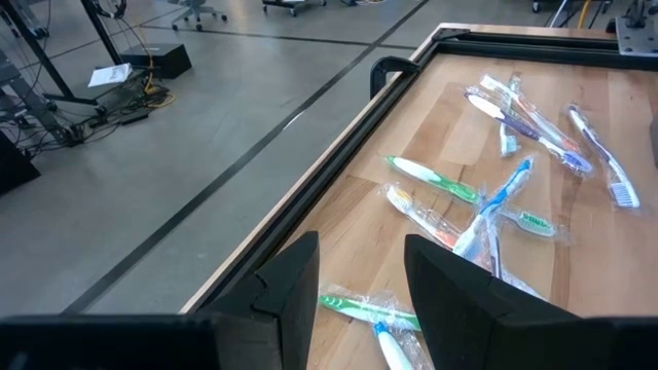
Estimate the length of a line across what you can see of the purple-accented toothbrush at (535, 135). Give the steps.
True size: about 18.4 cm
Endpoints: (469, 91), (592, 173)
Size in the image = sqrt((592 - 469)^2 + (173 - 91)^2) = 148 px
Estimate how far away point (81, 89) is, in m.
2.700
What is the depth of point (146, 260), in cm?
144.1
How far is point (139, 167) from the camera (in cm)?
199.6
